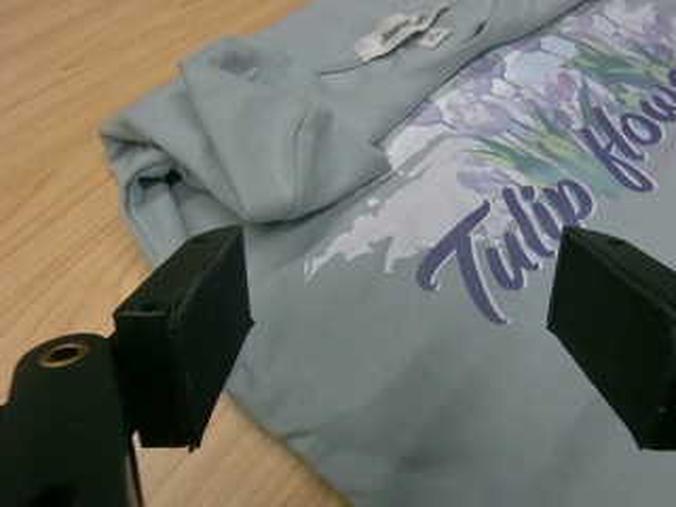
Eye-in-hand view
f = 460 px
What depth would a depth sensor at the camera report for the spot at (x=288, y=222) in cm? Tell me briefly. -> Estimated at 18.1 cm.
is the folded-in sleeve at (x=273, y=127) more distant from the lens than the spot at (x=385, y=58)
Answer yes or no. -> no
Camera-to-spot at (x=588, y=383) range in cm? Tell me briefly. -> Roughly 14.2 cm.
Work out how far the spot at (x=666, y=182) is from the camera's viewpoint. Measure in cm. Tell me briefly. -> Roughly 17.9 cm from the viewpoint.
